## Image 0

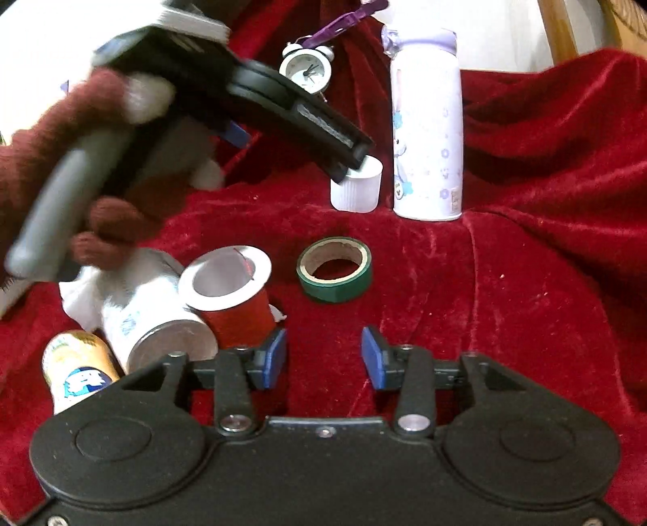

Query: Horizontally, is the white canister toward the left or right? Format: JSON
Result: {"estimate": "right"}
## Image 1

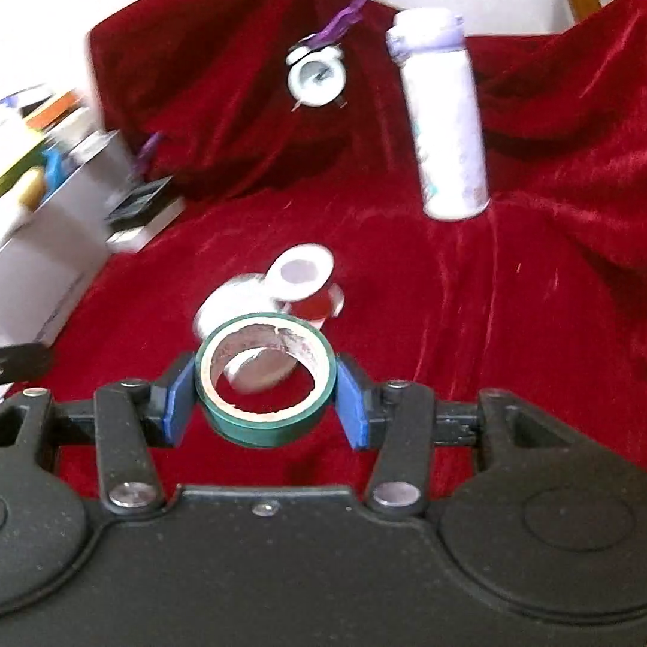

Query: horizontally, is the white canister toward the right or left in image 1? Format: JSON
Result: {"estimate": "right"}
